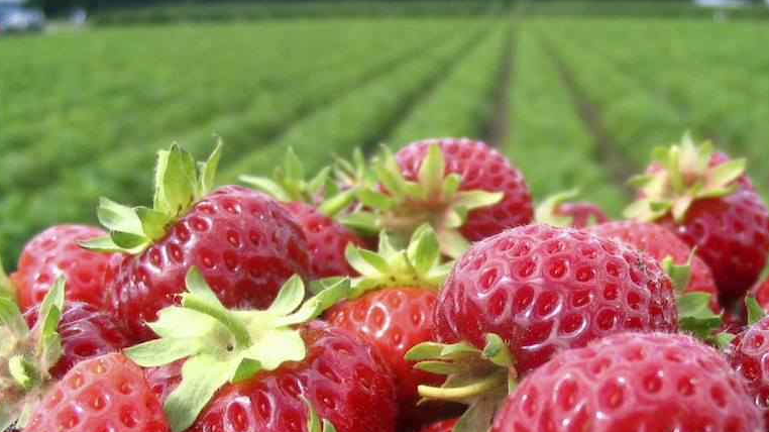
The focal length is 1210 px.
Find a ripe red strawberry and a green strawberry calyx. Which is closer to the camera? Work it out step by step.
Ripe red strawberry: pixel (648, 427), depth ≈ 13.9 cm
Green strawberry calyx: pixel (226, 340), depth ≈ 18.0 cm
Comparison: 13.9 < 18.0
Answer: ripe red strawberry
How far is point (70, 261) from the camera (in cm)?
22.2
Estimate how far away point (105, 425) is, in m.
0.16
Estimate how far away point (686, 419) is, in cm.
14.0
